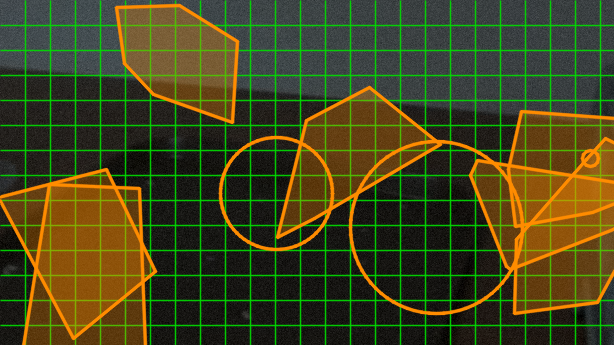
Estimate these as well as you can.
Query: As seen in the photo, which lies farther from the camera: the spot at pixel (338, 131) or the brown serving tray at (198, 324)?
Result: the spot at pixel (338, 131)
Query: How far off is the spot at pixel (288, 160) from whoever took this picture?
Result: around 51.4 cm
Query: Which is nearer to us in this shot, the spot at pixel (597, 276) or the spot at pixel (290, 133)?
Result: the spot at pixel (597, 276)
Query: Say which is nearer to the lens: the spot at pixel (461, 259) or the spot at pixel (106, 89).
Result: the spot at pixel (461, 259)
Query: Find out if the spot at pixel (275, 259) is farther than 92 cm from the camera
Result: no
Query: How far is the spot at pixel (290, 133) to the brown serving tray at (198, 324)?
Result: around 26.5 cm
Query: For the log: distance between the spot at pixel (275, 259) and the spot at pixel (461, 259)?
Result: around 12.0 cm
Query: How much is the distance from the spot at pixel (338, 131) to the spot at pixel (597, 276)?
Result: around 31.6 cm
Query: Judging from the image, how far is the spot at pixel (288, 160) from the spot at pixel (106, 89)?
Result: around 30.1 cm
